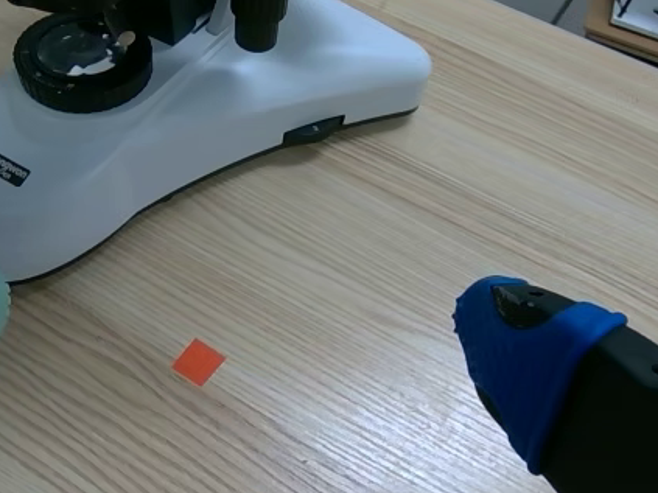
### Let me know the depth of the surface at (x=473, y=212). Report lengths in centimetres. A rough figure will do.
around 39 cm

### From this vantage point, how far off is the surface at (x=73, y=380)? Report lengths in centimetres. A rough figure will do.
around 28 cm

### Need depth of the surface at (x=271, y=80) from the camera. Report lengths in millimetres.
around 341 mm

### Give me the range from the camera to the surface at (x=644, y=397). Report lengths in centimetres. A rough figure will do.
around 8 cm

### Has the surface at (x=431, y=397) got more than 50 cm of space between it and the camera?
no

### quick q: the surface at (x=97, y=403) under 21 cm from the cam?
no

